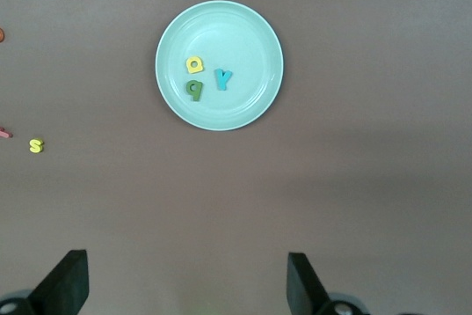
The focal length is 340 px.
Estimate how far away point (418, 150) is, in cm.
56.7
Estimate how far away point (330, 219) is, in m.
0.607
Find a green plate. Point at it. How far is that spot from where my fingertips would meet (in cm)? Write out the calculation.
Where the fingertips would meet: at (190, 260), depth ~ 16.4 cm
Green plate: at (237, 29), depth ~ 53.0 cm
Ahead = object depth - fingertip depth = 53.0 - 16.4 = 36.6 cm
Right of the fingertips ~ 4.9 cm
Down from the fingertips ~ -22.6 cm
Straight-line distance = sqrt(ahead**2 + right**2 + down**2) = sqrt(36.6**2 + 4.9**2 + (-22.6)**2) = 43.3 cm
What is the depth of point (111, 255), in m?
0.652
